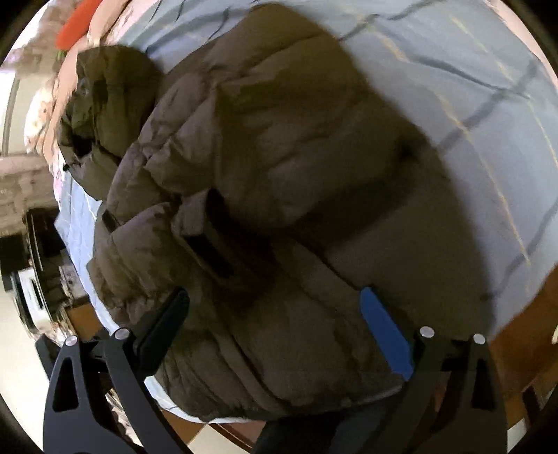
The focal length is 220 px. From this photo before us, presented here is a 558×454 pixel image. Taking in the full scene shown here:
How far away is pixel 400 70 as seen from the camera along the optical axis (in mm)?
196

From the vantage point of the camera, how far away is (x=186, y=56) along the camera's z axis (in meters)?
0.306

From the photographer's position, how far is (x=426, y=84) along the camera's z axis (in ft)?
0.610

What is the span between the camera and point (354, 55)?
215 millimetres

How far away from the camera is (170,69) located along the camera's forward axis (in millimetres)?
330

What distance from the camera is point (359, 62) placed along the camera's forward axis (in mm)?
216
